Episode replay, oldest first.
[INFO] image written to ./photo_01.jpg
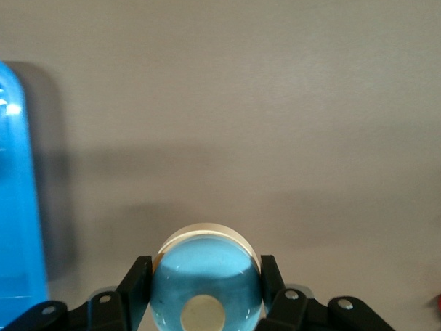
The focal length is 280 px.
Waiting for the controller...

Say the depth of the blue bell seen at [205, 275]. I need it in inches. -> 5.1 inches.
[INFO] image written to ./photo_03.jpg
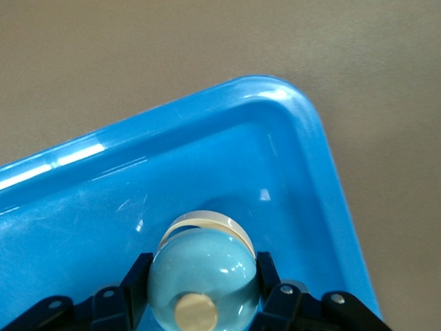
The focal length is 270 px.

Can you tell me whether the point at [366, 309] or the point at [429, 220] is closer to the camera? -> The point at [366, 309].
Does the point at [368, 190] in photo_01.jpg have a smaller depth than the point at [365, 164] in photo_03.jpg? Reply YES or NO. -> NO.
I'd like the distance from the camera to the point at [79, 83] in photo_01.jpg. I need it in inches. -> 10.5 inches.
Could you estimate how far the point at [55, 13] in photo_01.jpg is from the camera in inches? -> 10.1 inches.
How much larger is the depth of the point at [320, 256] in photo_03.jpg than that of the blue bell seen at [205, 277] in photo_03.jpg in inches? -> 2.2 inches.
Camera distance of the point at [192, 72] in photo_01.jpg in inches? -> 10.6 inches.
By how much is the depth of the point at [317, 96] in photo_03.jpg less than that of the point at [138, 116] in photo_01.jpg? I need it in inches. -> 3.9 inches.
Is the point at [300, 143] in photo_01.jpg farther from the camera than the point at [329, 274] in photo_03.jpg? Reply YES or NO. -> YES.
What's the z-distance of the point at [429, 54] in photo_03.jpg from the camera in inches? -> 6.7 inches.
